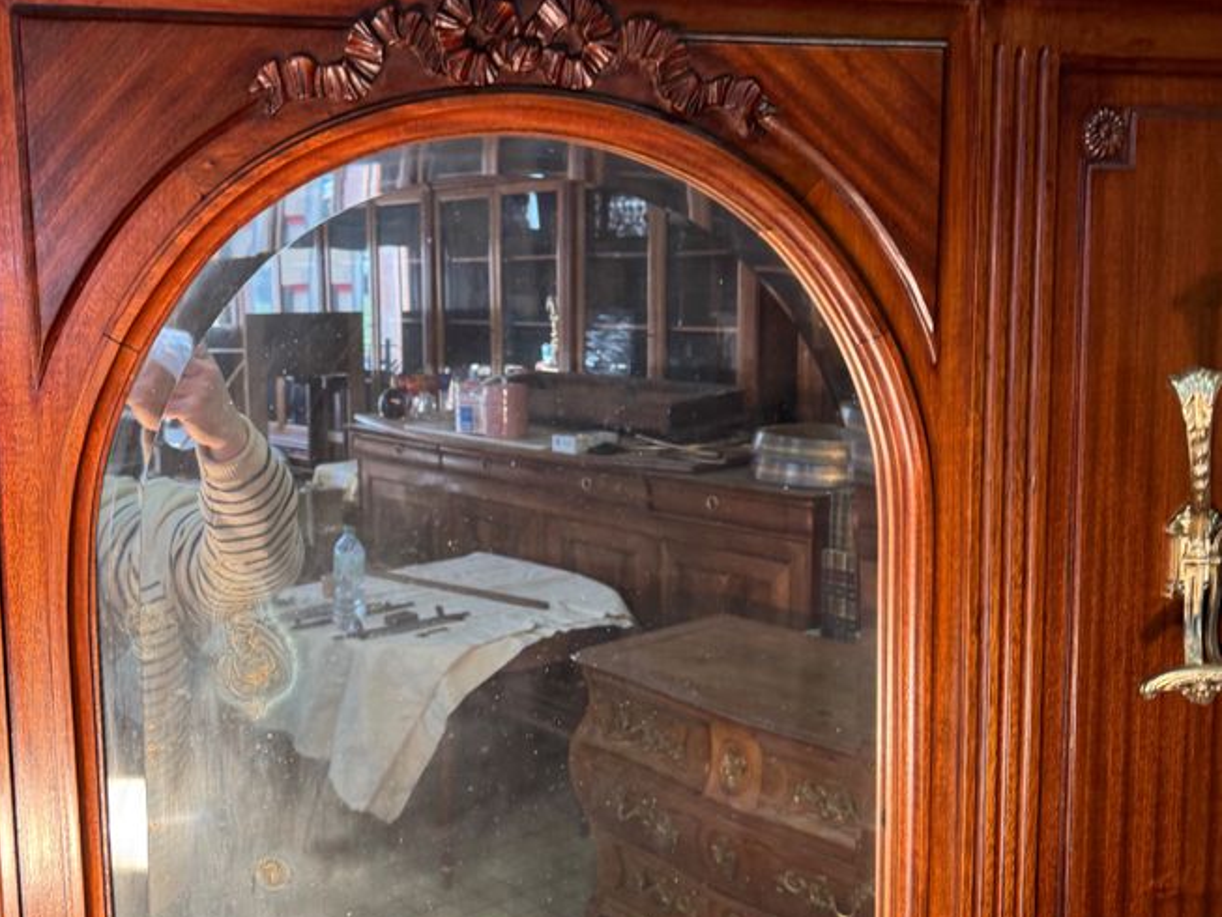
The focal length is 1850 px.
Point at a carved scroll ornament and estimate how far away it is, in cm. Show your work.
Pixel: (519, 55)
Edges: (268, 62), (762, 88)
Size in the image = sqrt((762 - 268)^2 + (88 - 62)^2) = 495 px
True size: about 27.9 cm
Depth = focal length * true size / size in the image = 1850 * 27.9 / 495 = 104.3 cm
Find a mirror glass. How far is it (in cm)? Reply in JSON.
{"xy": [491, 786], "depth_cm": 115.2}
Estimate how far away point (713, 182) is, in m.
1.12
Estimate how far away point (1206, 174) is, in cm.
119.8
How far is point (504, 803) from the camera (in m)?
1.15
